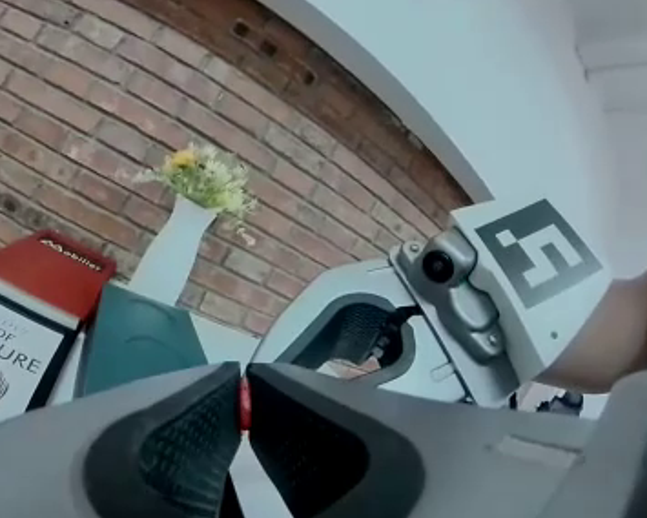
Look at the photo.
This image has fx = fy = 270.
distance from camera to the spot at pixel (146,11) = 356 mm
the spot at pixel (146,11) ↔ the spot at pixel (429,307) distance = 699 mm
Euclidean distance the spot at pixel (17,270) to the spot at pixel (81,372) = 196 mm
sensor-to-spot at pixel (429,307) distance = 154 mm
foreground pick, the spot at pixel (17,270) vs the spot at pixel (84,371) = the spot at pixel (84,371)
